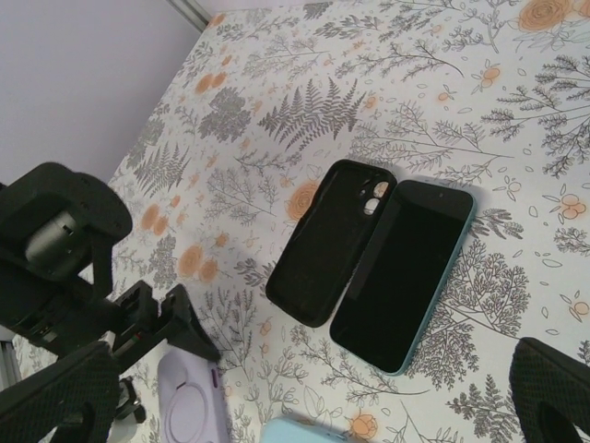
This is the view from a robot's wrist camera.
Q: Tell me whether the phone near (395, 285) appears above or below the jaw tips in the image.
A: above
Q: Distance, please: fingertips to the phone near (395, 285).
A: 22 centimetres
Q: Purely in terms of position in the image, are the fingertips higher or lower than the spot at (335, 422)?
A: higher
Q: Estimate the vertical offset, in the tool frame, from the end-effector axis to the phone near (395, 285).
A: 10 centimetres down
